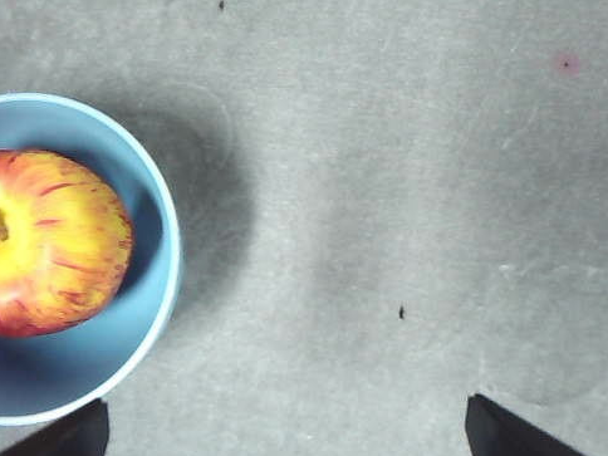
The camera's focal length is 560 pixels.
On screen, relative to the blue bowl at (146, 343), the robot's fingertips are lower.
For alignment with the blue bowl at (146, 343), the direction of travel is left.
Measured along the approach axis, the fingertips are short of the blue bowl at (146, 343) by 70 millimetres.
